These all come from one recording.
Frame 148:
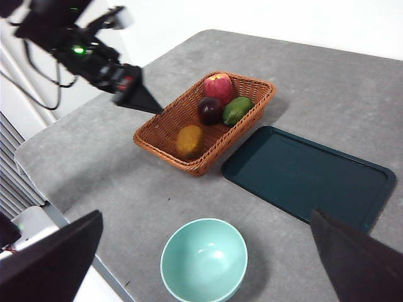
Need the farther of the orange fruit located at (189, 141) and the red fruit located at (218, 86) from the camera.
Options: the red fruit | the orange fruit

the red fruit

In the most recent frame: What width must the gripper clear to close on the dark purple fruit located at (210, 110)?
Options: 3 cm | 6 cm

6 cm

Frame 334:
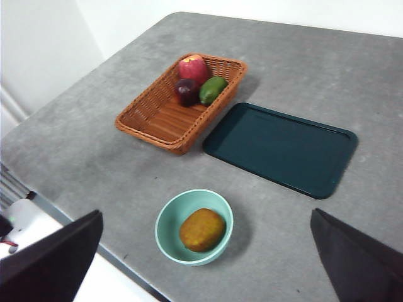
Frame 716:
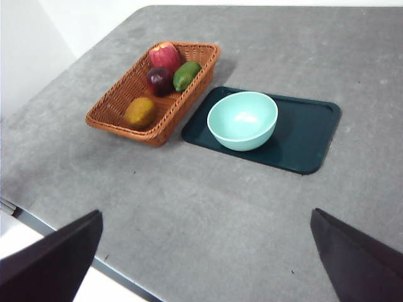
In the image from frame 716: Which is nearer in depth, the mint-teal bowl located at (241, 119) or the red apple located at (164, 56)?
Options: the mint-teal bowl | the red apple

the mint-teal bowl

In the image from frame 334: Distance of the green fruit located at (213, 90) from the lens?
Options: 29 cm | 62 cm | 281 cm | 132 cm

62 cm

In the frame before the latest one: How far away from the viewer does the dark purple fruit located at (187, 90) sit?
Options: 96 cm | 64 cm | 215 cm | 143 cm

64 cm

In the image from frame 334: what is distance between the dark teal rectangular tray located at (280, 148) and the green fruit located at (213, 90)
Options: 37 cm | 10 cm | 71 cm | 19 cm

19 cm

